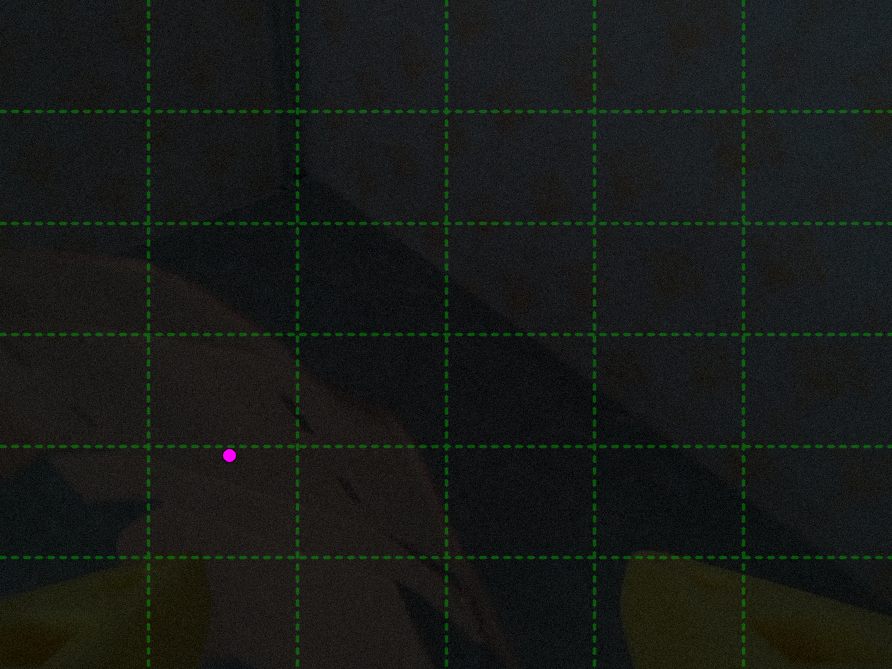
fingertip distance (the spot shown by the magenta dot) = 5.9 inches.
